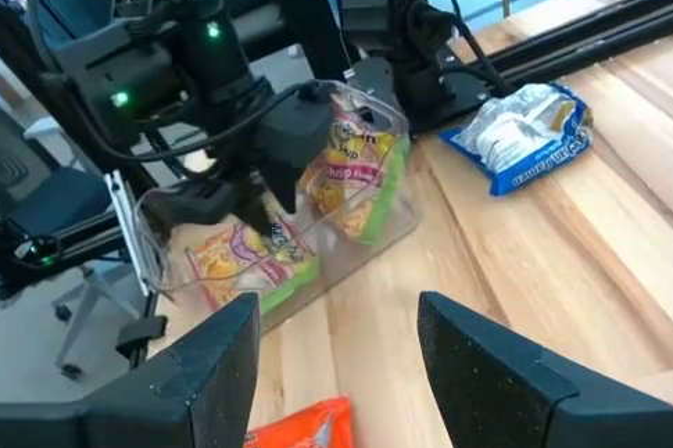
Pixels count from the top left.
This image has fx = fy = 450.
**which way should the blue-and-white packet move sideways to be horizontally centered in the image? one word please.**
left

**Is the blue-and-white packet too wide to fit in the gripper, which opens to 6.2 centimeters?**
Yes

